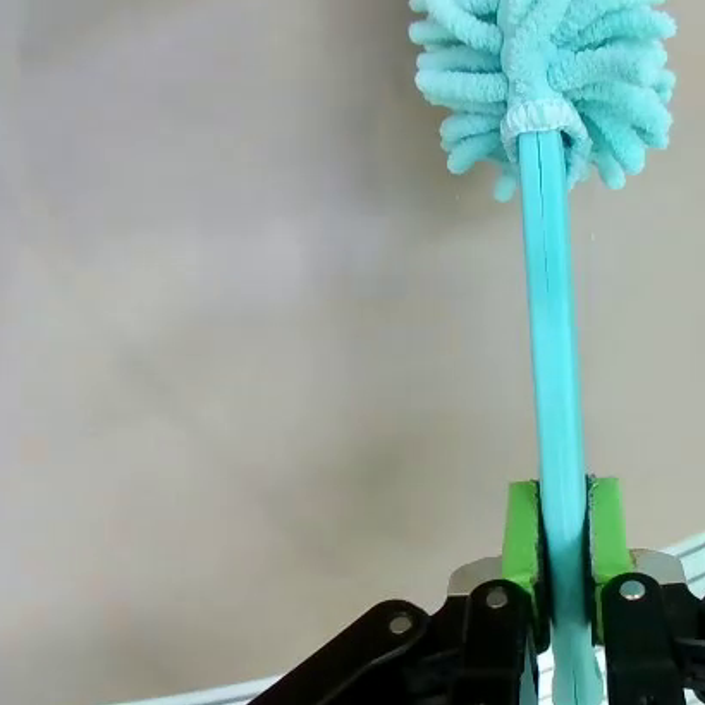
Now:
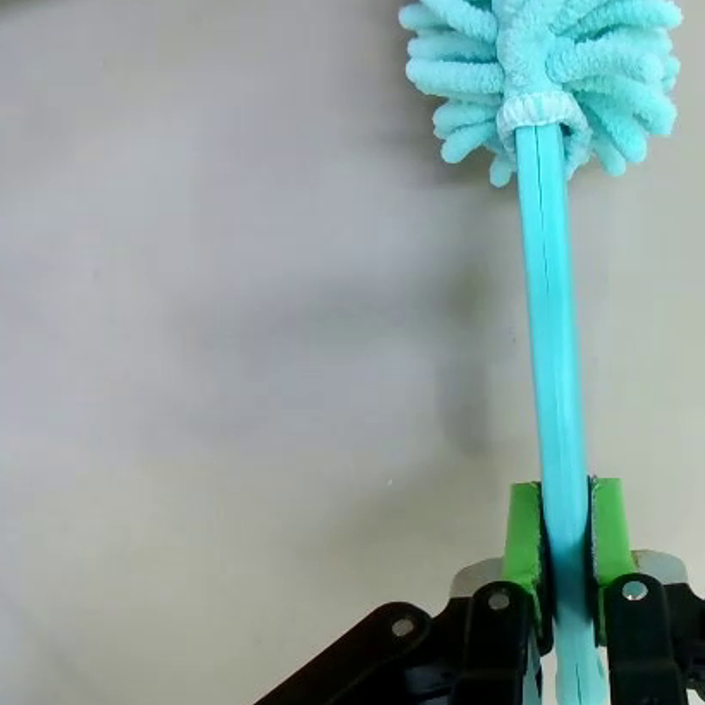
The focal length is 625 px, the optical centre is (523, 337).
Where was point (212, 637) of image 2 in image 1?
[317, 348]
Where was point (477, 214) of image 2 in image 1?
hidden
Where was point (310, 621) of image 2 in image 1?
[398, 322]
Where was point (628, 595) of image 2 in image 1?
on the gripper
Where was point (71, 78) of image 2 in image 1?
out of view
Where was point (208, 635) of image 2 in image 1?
[314, 347]
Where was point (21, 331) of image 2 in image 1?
[158, 119]
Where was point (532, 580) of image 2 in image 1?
on the gripper
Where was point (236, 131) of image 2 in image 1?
out of view
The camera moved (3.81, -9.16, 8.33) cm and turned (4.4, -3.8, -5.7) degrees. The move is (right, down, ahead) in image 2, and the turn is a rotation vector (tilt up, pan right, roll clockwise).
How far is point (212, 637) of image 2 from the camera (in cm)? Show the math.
In image 1: (317, 348)
Lens distortion: too large to triangulate
Depth by eye ~ 18.9 cm
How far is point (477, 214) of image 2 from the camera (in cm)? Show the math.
In image 1: hidden, so can't triangulate
Depth by eye ~ 20.9 cm
